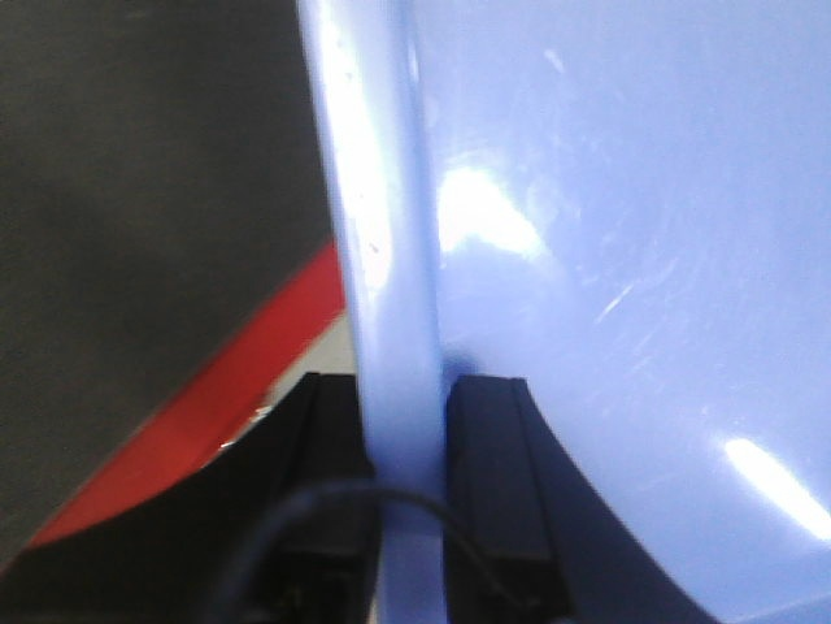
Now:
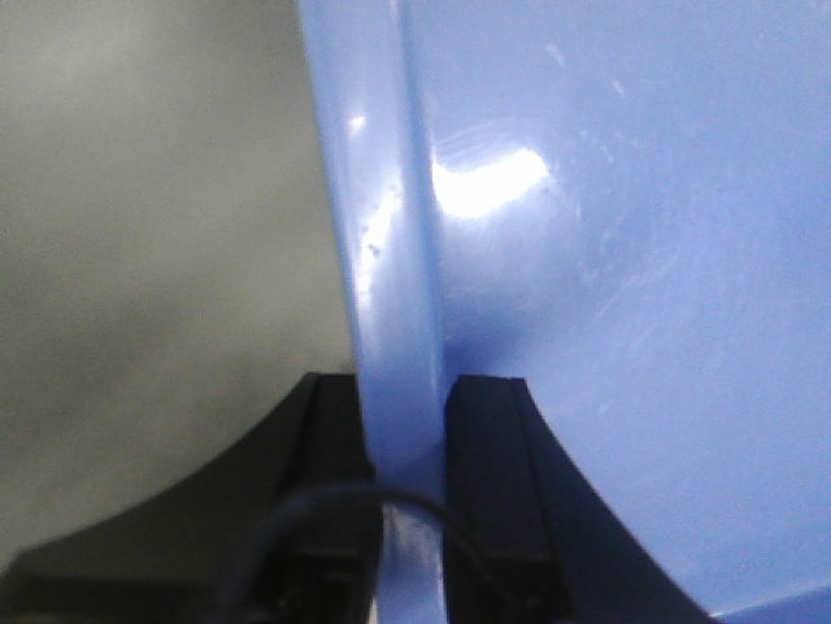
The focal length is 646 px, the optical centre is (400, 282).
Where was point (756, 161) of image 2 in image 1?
[768, 166]
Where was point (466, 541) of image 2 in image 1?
on the gripper
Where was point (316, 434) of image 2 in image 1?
on the gripper
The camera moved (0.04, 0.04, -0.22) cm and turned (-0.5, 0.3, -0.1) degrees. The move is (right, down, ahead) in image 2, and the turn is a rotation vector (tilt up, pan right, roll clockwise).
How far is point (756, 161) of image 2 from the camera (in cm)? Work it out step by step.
Same point in image 1: (768, 166)
Lens distortion: small
Without the rotation = (768, 166) rotated by (0.5, -0.3, 0.1) degrees = (764, 161)
Shift in x = 764 - 756 = 8 px, too small to triangulate
Depth by eye ≈ 13.9 cm
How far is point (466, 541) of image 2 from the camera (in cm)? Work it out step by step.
Same point in image 1: it moves with the camera, so can't triangulate
Depth by eye ≈ 7.1 cm
